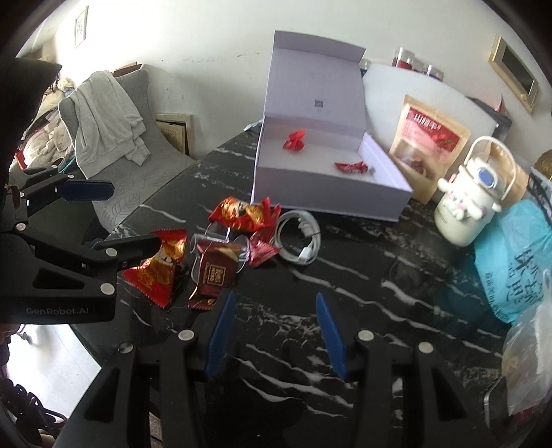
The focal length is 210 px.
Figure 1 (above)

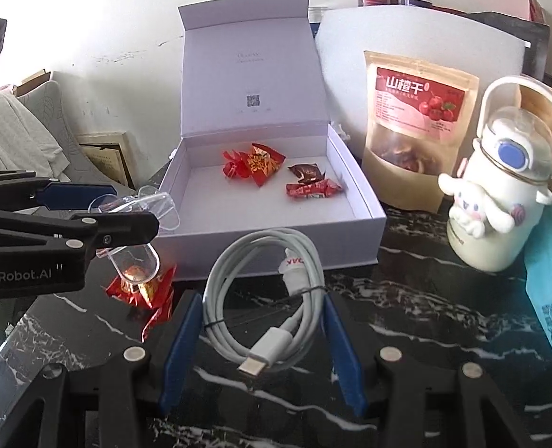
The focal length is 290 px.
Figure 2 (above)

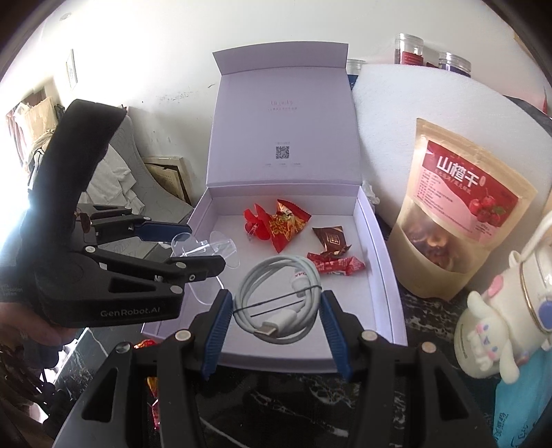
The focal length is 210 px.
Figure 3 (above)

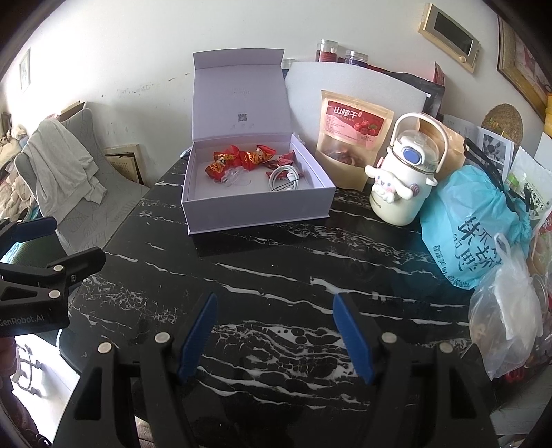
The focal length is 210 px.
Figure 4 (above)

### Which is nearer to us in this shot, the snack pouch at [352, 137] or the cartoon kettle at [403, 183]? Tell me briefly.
The cartoon kettle, I think.

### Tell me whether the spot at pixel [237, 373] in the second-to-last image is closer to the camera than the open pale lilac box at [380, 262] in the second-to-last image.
Yes.

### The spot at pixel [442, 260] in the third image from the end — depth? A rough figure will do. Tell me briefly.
Close to 278 mm.

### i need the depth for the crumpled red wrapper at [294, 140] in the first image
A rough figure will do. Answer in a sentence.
That's 372 mm.

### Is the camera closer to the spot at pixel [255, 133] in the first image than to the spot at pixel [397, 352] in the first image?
No.

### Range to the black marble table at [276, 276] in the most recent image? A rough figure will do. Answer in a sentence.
That's 262 mm.

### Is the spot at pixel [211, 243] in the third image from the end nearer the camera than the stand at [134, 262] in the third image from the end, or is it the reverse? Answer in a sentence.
The stand at [134, 262] in the third image from the end sits closer.

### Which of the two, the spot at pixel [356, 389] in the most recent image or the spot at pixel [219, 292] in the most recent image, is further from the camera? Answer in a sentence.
It would be the spot at pixel [219, 292] in the most recent image.

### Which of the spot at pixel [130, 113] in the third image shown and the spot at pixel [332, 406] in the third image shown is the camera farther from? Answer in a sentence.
I think the spot at pixel [130, 113] in the third image shown.

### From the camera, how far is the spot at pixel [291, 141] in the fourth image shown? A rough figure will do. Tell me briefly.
Roughly 449 mm from the viewpoint.

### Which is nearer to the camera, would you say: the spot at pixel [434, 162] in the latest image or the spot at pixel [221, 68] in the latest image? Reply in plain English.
Going with the spot at pixel [434, 162] in the latest image.

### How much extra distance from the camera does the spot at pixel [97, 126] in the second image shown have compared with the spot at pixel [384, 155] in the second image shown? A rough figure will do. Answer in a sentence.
The spot at pixel [97, 126] in the second image shown sits 547 mm further back.

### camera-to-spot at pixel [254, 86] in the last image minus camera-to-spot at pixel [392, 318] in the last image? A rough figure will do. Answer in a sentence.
The spot at pixel [254, 86] in the last image is 186 mm farther back.

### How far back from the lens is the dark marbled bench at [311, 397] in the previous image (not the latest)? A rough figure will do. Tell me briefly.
Estimated at 152 mm.

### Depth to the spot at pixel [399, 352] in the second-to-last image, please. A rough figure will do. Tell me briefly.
Roughly 64 mm.

